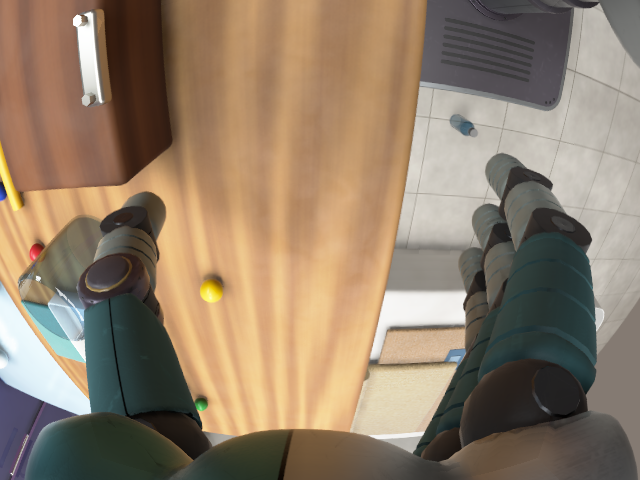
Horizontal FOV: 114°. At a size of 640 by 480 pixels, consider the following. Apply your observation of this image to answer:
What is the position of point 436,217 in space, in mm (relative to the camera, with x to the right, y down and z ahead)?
(471, -91, 1245)

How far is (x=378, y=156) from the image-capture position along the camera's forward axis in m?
0.24

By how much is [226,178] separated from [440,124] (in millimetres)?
991

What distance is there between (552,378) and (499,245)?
0.12 meters

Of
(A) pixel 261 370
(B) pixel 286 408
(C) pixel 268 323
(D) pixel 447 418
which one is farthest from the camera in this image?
(B) pixel 286 408

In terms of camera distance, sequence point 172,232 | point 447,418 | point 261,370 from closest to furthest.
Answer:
point 447,418, point 172,232, point 261,370

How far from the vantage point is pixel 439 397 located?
150.8 centimetres

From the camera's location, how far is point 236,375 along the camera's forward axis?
418mm

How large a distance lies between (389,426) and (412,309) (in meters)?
0.97

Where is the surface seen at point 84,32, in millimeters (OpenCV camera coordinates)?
(-110, -97, 100)

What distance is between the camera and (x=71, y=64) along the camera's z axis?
124 mm

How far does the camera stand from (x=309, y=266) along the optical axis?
0.30 meters

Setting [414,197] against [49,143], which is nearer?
[49,143]

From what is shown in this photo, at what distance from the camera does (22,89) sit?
0.415ft

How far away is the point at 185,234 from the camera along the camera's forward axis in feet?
0.93

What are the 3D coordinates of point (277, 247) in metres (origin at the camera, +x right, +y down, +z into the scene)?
(-0.039, 0.007, 0.291)

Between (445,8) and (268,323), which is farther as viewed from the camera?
(445,8)

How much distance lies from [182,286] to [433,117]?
1.00 metres

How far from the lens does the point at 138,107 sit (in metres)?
0.17

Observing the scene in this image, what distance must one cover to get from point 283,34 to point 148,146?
12.0 cm

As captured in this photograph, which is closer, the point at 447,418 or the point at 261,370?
the point at 447,418

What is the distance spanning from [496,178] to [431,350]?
1.25 m

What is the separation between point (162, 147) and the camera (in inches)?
8.37
